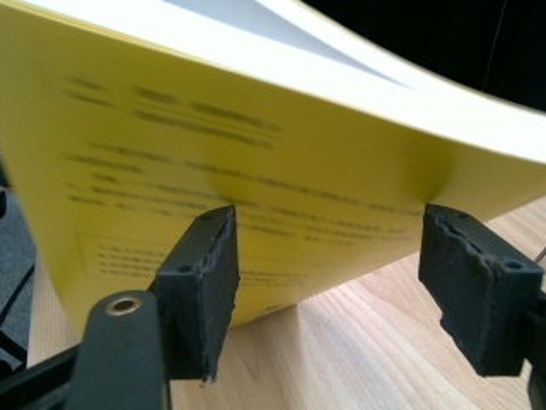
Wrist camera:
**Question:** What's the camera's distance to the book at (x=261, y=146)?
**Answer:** approx. 10.6 cm

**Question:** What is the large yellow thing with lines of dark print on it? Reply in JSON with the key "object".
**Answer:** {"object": "book or booklet"}

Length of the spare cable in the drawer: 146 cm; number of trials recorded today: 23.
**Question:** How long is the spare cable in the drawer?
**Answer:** The spare cable in the drawer is 146 cm long.

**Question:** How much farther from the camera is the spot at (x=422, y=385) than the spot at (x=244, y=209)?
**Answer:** approx. 10.8 cm

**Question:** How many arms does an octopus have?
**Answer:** An octopus has eight arms.

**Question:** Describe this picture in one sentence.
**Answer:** A yellow book or booklet with lines of printed text stands on a pale wooden surface, with two black gripper fingers in front of it.

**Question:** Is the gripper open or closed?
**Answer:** The gripper is open, with a wide gap between its fingers.

